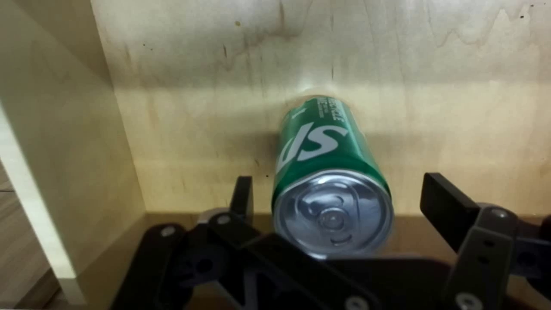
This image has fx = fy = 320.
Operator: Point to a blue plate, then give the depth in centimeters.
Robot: Not in the image
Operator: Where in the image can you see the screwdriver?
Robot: Not in view
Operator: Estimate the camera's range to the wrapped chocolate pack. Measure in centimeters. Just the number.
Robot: Can't see any wrapped chocolate pack
